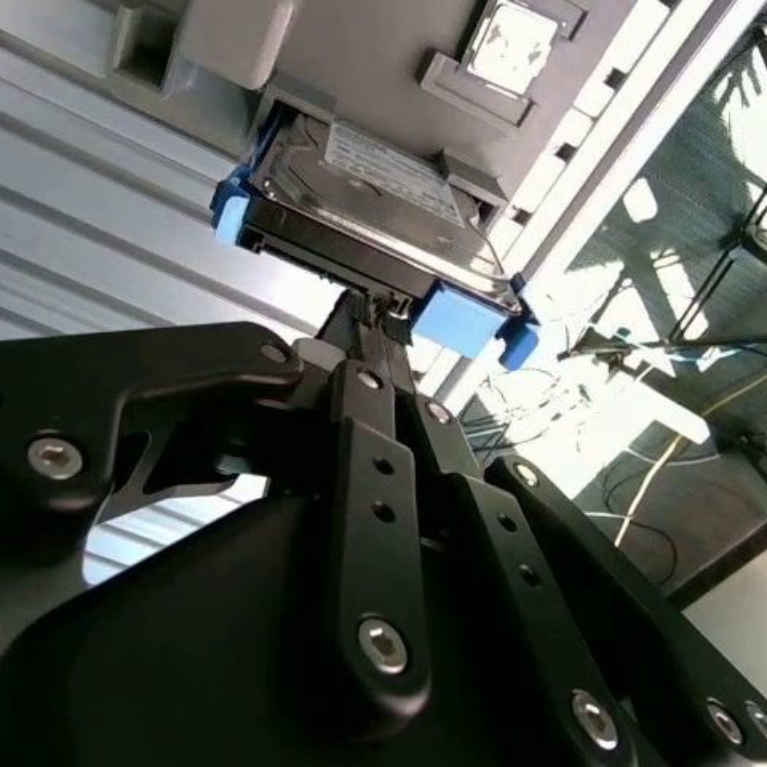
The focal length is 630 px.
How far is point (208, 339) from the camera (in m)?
0.107
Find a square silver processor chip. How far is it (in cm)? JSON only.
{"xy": [510, 47], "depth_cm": 28.9}
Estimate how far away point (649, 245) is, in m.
1.195
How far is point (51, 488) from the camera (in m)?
0.068
